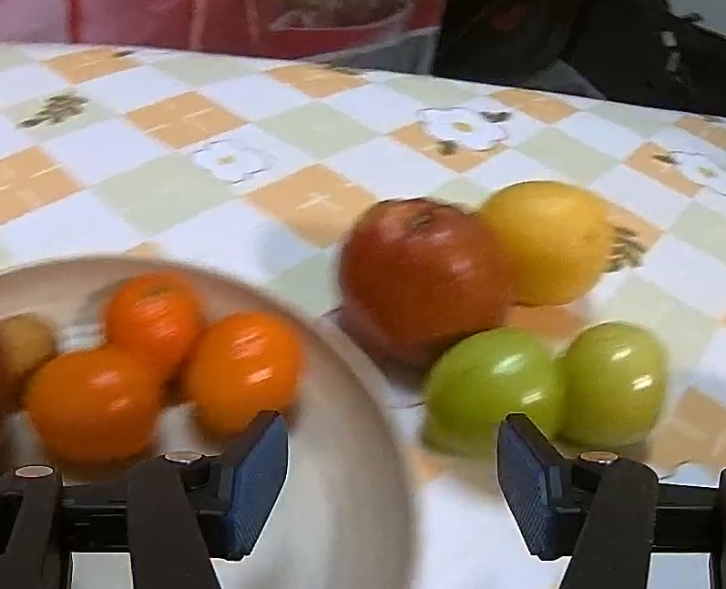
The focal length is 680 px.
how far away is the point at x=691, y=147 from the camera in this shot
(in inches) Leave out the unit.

18.4

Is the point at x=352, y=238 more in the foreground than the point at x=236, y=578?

Nope.

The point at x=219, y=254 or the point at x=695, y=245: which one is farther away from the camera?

point at x=695, y=245

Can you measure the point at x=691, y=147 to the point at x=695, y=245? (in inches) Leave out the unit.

5.7

